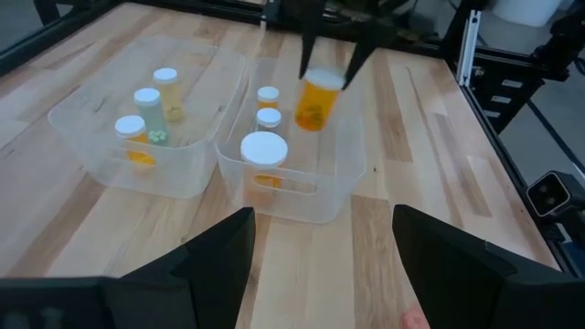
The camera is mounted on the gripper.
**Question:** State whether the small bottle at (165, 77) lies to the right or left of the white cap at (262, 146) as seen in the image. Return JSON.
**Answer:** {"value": "left"}

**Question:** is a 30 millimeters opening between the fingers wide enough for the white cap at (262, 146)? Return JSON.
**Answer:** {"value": false}

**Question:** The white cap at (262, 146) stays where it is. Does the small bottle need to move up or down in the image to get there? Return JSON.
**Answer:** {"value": "down"}

